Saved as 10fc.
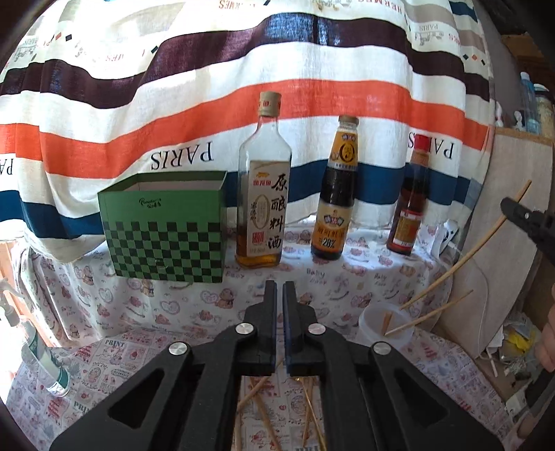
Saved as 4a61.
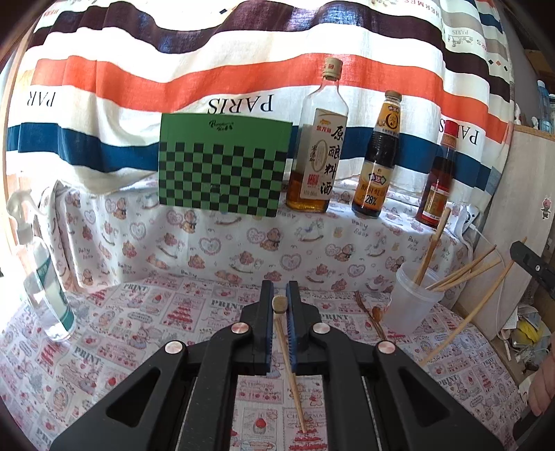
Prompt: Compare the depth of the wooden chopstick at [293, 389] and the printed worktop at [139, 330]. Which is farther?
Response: The printed worktop is deeper.

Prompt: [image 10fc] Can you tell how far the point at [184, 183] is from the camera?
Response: Looks like 33.3 cm.

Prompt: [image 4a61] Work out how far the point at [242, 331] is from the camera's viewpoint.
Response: I'd say 7.1 cm.

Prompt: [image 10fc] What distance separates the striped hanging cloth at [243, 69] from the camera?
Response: It's about 25.3 cm away.

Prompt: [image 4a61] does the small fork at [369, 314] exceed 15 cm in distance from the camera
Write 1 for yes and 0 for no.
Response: 1

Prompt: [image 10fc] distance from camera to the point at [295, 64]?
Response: Depth: 24.5 cm.

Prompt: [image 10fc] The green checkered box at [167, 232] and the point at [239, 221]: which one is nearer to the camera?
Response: That would be the green checkered box at [167, 232].

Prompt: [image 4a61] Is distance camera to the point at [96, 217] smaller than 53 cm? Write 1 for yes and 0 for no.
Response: 1

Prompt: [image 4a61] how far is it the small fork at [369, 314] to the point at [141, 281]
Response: They're about 41.9 cm apart.

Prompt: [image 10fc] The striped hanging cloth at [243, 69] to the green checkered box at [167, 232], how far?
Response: About 26.3 cm apart.

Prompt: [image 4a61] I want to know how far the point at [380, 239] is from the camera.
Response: Estimated at 35.0 cm.

